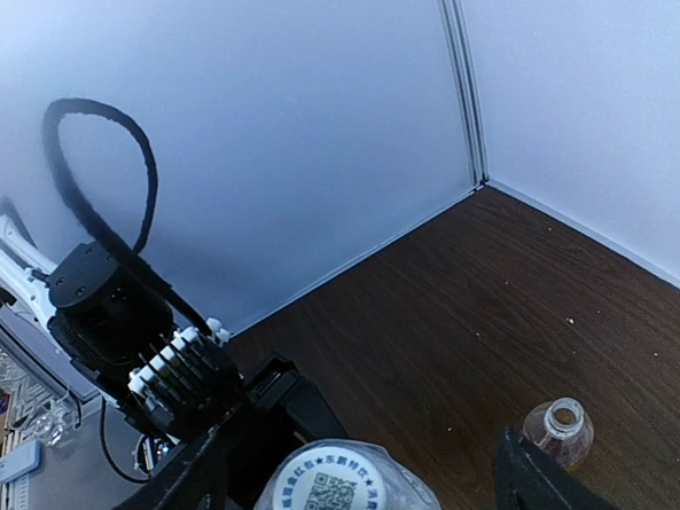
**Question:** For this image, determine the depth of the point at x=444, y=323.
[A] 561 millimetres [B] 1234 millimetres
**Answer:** A

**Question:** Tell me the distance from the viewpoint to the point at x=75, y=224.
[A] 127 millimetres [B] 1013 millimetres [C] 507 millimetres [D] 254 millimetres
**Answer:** C

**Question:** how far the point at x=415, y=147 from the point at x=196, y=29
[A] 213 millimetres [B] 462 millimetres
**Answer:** B

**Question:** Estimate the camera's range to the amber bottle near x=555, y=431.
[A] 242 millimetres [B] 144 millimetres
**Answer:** A

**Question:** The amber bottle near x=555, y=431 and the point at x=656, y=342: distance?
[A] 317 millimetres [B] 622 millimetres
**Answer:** A

